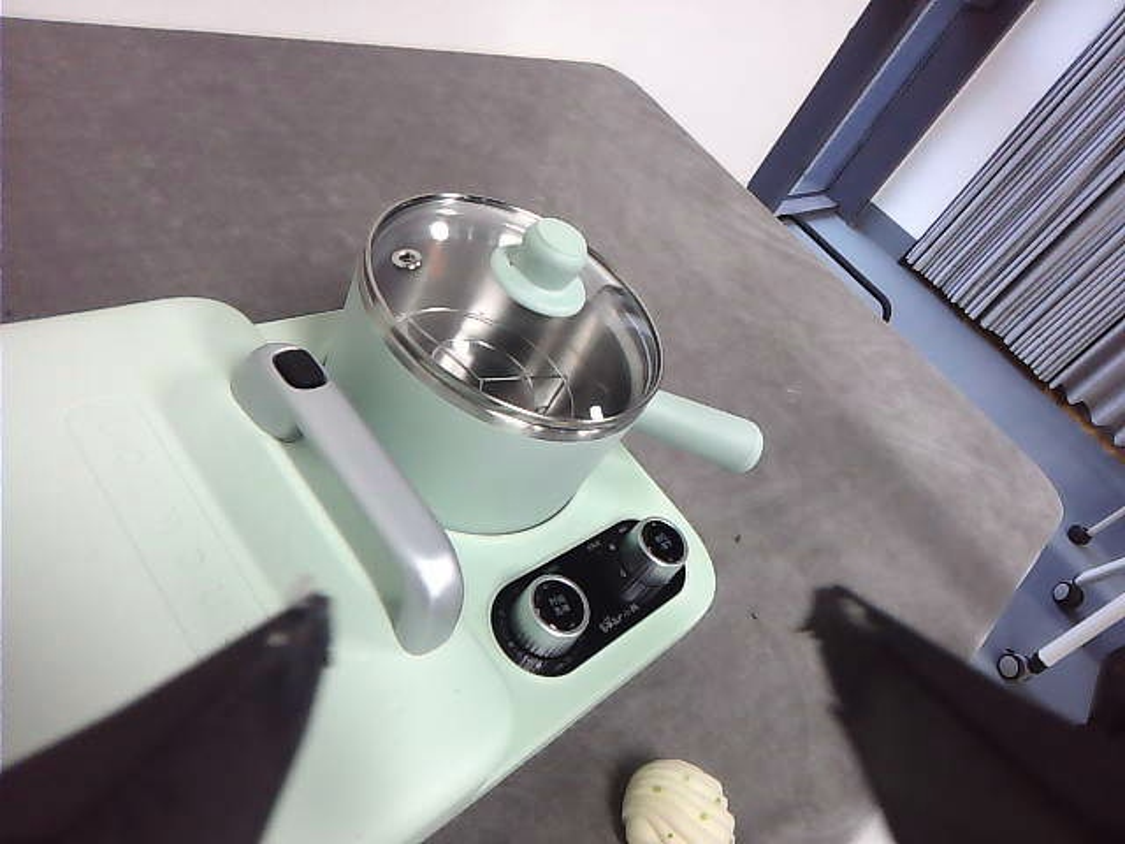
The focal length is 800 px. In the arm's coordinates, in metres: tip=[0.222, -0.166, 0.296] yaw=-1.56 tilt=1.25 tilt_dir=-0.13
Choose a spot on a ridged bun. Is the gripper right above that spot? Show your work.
Ridged bun: pixel (677, 807)
Where the gripper would land: below the picture
Offset right in the picture ≈ 0.154 m
Offset up in the picture ≈ 0.097 m
Picture right, in the arm's axes = (cos(yaw), sin(yaw)) = (cos(-1.56), sin(-1.56)) = (0.011, -1.000)
Picture up, in the arm's axes = (-sin(yaw), cos(yaw)) = (1.000, 0.011)
Move = offset right · picture right + offset up · picture up = 0.154 · (0.011, -1.000) + 0.097 · (1.000, 0.011) = (0.099, -0.153) m
Target = tip + move = (0.222, -0.166) + (0.099, -0.153) = (0.321, -0.319) m
Length of the move = √(0.099² + (-0.153)²) = 0.182 m
Lined up (within 0.02 m)? 0.182 ≥ 0.02, so no
